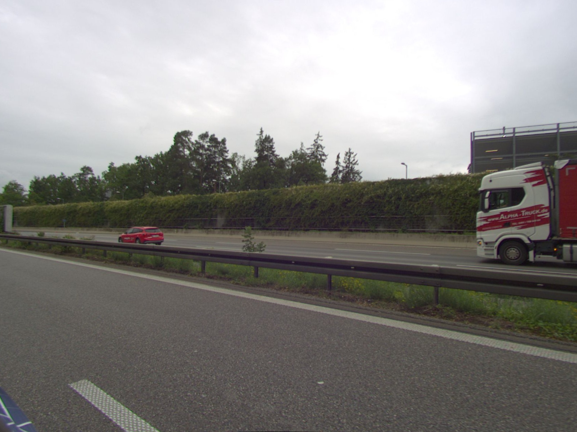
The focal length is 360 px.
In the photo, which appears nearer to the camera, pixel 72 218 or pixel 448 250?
pixel 448 250

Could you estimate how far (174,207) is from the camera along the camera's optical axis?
1827 inches

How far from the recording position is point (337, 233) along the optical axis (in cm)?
3131

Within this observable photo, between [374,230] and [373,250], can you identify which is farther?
[374,230]

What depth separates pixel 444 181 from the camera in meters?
26.0

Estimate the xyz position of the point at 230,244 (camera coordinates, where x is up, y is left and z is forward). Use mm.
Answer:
(-2466, 5099, 31414)

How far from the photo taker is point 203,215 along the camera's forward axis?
4336cm

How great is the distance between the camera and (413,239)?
24.9 metres

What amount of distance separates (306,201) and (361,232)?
6121 millimetres

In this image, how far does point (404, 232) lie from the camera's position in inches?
1076

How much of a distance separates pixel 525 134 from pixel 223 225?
3985 centimetres

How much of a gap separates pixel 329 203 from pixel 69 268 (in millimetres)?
22803

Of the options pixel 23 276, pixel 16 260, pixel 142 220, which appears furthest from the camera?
pixel 142 220

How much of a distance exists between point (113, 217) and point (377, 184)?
4439 centimetres

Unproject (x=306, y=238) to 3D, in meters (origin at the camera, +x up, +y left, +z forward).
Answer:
(-1.88, -1.53, 30.81)

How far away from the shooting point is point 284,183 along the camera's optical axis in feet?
227

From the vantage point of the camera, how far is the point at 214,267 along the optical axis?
10.5 m

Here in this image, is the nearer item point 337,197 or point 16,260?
point 16,260

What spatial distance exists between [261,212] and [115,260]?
23.8 m

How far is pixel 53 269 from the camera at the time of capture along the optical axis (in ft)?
38.2

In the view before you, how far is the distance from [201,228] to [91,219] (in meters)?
29.5

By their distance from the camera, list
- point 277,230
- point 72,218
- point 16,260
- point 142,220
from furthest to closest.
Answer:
point 72,218
point 142,220
point 277,230
point 16,260

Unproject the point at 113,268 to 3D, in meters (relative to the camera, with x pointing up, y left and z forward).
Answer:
(-1.68, 5.78, 11.74)
